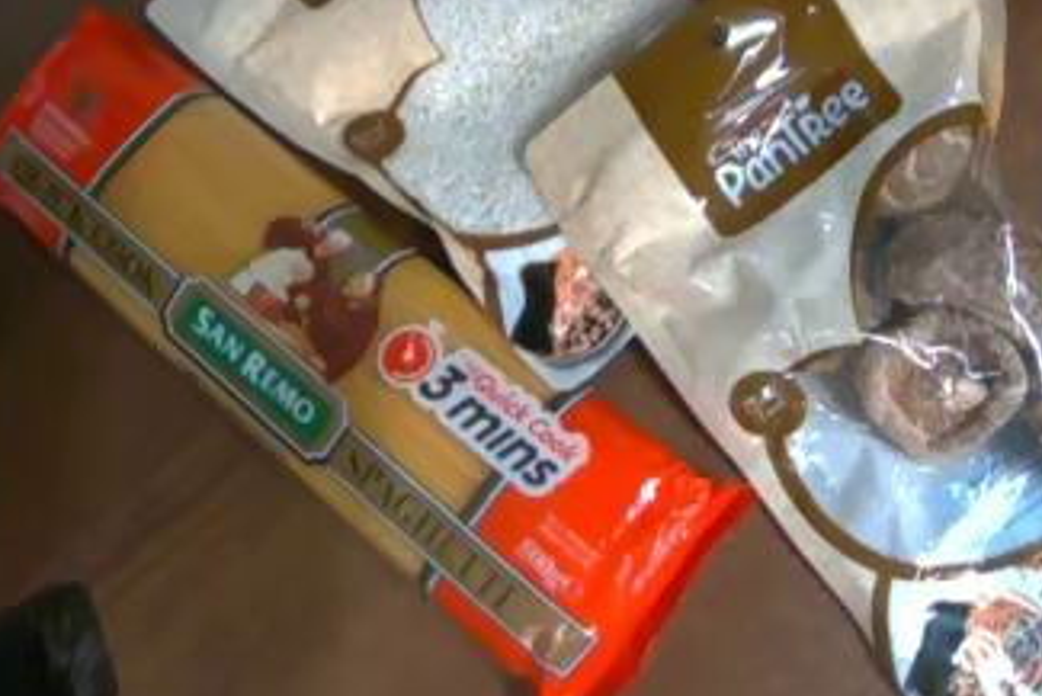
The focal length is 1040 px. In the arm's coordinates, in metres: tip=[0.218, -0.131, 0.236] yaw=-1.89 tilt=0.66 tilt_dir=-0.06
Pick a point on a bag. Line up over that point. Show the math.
Bag: pixel (540, 514)
Spot straight below the gripper: (776, 528)
Error right in the image ≈ -0.069 m
Error up in the image ≈ 0.005 m
Image right, in the arm's axes = (cos(yaw), sin(yaw)) = (cos(-1.89), sin(-1.89)) = (-0.314, -0.949)
Image up, in the arm's axes = (-sin(yaw), cos(yaw)) = (0.949, -0.314)
Move = error right * image right + error up * image up = -0.069 * (-0.314, -0.949) + 0.005 * (0.949, -0.314) = (0.026, 0.064) m
New position = tip + move = (0.218, -0.131) + (0.026, 0.064) = (0.244, -0.067) m
Distance to move = sqrt(0.026^2 + 0.064^2) = 0.069 m
Lined up before the move (within 0.02 m)? 0.069 >= 0.02, so no
